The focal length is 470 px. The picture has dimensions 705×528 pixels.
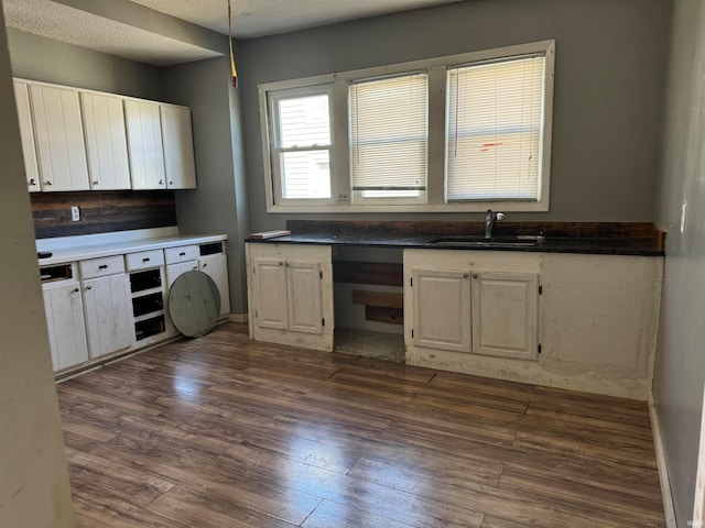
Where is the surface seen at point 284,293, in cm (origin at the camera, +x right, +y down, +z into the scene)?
(-57, 24, 396)

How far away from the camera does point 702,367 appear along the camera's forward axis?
55.4 inches

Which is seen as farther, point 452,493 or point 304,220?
point 304,220

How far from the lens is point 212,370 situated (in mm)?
3543

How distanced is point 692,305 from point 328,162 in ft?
10.6

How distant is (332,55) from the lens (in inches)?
165

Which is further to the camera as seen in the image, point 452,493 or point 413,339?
point 413,339

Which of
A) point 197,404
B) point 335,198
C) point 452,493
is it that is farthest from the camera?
point 335,198

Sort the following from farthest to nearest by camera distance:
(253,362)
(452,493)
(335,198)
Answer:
(335,198) > (253,362) > (452,493)

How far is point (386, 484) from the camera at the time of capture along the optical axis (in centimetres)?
211

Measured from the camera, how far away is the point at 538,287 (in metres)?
3.03

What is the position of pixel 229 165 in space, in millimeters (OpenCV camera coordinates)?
(-1204, -966, 4652)

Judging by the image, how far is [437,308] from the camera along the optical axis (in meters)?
3.36

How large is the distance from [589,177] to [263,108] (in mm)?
2950

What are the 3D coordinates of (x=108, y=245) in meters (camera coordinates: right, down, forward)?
(-2.05, -0.15, 3.99)

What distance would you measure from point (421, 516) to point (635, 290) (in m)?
1.85

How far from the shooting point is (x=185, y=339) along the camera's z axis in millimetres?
4320

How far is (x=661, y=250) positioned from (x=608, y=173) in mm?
829

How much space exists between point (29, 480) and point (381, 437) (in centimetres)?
156

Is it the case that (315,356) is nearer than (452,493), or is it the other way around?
(452,493)

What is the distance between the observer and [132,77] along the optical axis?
4551 millimetres

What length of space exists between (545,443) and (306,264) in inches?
85.2

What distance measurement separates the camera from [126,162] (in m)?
4.20
